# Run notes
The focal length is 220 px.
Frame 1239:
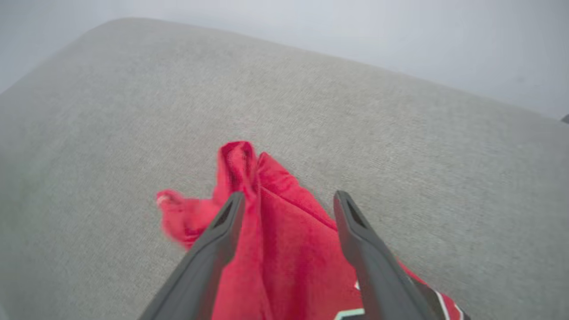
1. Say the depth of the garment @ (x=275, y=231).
Roughly 18.6 centimeters.
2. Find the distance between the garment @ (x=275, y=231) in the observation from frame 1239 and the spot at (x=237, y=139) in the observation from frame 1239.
Roughly 11.7 centimeters.
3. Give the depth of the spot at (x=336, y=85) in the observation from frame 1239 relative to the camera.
Roughly 29.7 centimeters.
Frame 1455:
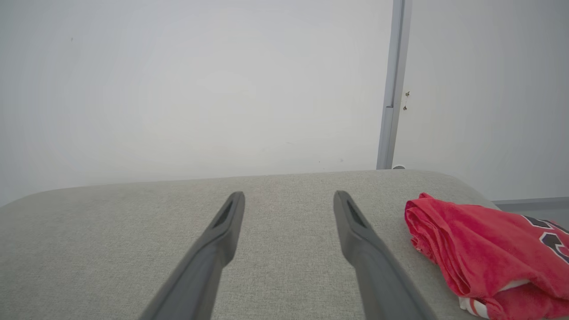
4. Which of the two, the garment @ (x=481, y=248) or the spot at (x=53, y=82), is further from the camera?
The spot at (x=53, y=82).
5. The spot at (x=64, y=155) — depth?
Roughly 67.7 centimeters.
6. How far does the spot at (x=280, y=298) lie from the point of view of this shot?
Roughly 22.3 centimeters.
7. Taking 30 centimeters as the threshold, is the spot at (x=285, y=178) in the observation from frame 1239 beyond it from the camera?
No.
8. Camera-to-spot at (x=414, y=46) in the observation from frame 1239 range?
Roughly 41.4 centimeters.
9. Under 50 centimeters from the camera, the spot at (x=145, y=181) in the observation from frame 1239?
Yes.
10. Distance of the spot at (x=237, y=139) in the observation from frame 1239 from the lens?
Roughly 25.3 centimeters.
